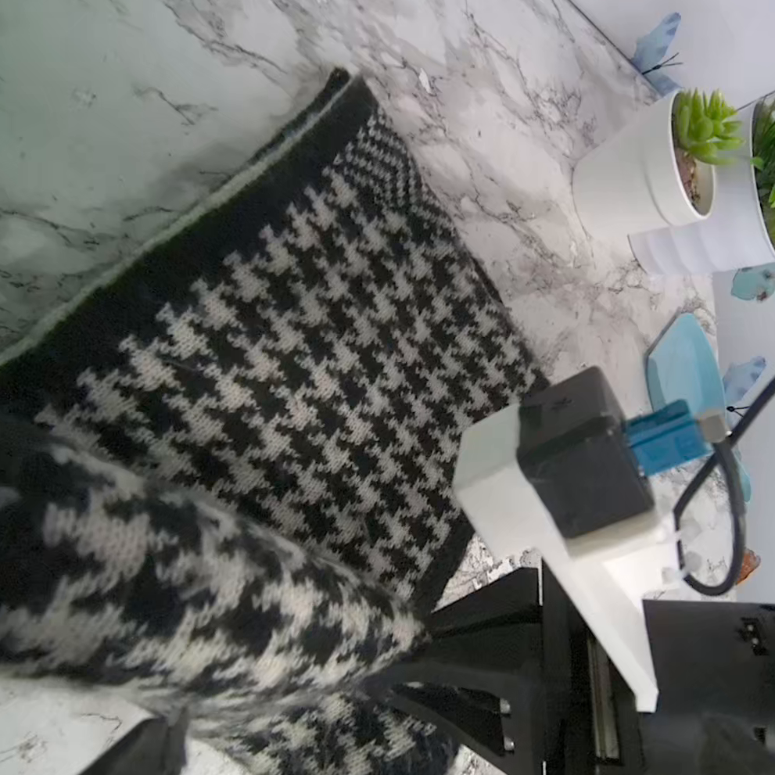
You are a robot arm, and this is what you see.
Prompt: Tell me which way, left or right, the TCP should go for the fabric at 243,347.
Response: left

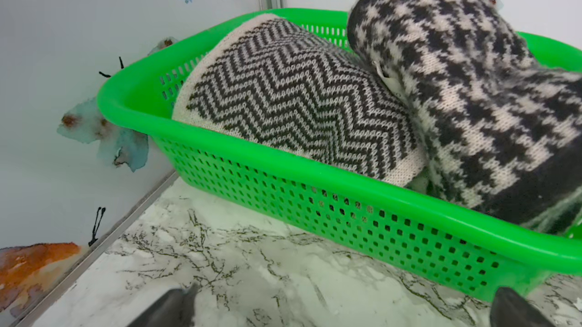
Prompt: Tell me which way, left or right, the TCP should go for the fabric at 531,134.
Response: right

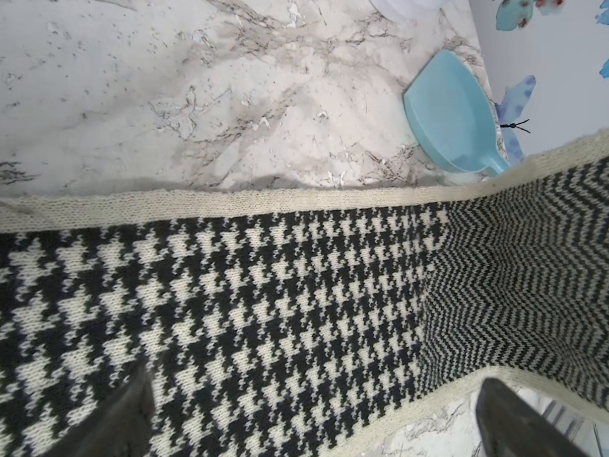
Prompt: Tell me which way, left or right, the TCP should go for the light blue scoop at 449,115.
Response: right

